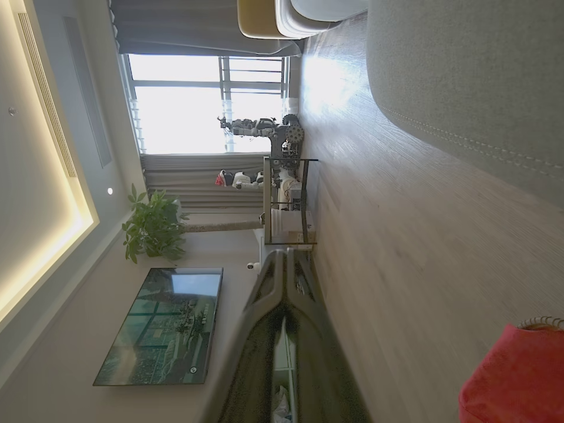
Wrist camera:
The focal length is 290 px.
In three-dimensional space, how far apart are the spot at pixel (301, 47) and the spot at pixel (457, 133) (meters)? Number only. 3.21
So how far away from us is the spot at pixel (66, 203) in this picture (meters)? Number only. 3.17
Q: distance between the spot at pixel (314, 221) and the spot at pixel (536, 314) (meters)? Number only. 2.15
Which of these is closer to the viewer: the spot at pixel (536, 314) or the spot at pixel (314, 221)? spot at pixel (536, 314)
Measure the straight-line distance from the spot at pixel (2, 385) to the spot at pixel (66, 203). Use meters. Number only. 1.78
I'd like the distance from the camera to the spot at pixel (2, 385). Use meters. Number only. 2.06
